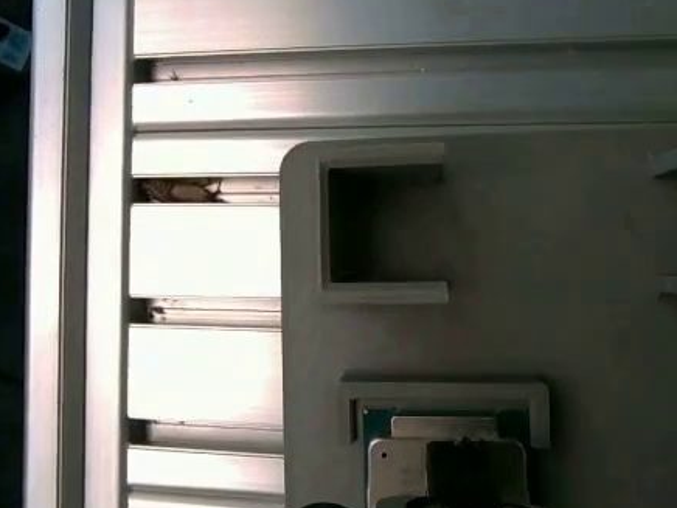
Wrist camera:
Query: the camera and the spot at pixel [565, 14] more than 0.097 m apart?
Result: Yes.
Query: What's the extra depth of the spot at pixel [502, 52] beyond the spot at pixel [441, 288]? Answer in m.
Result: The spot at pixel [502, 52] sits 0.038 m further back.
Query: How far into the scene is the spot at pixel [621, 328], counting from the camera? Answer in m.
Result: Its depth is about 0.170 m.
